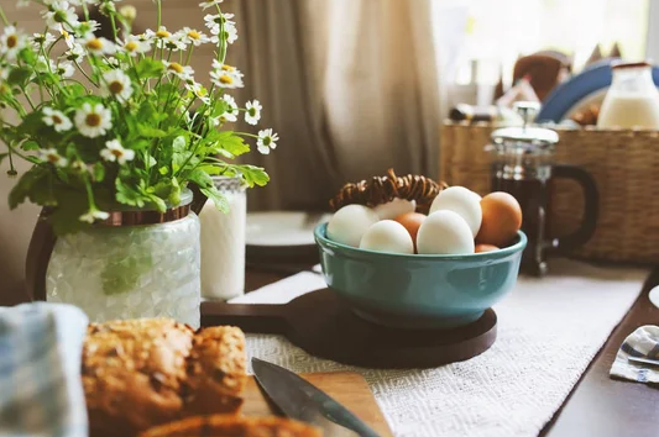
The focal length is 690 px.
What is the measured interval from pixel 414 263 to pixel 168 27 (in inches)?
55.0

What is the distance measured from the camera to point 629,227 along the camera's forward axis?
112 centimetres

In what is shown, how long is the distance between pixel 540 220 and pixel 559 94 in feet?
1.32

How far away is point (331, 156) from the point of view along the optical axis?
62.0 inches

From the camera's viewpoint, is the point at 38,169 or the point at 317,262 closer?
the point at 38,169

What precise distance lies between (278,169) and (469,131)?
1.89 feet

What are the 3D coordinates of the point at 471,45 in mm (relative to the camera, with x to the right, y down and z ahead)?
(343, -419, 1670)

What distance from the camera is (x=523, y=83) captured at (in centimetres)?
146

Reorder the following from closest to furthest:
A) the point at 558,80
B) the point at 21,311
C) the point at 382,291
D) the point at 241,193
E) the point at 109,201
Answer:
the point at 21,311
the point at 109,201
the point at 382,291
the point at 241,193
the point at 558,80

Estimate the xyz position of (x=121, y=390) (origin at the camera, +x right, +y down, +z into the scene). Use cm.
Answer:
(-14, 11, 46)

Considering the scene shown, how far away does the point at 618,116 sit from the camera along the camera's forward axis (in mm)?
1149

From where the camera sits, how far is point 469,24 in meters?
1.65

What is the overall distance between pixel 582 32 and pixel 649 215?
61cm

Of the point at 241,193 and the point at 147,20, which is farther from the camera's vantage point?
the point at 147,20

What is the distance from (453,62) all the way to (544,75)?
0.67 feet

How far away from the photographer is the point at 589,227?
106cm

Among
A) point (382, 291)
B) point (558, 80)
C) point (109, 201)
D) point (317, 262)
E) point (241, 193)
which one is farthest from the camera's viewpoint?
point (558, 80)

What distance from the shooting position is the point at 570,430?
22.2 inches

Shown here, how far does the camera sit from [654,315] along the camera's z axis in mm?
857

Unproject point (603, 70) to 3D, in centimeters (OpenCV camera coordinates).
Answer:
(51, -27, 128)

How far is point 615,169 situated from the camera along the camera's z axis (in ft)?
3.65

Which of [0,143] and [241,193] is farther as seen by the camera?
[0,143]

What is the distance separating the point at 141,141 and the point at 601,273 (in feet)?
2.55
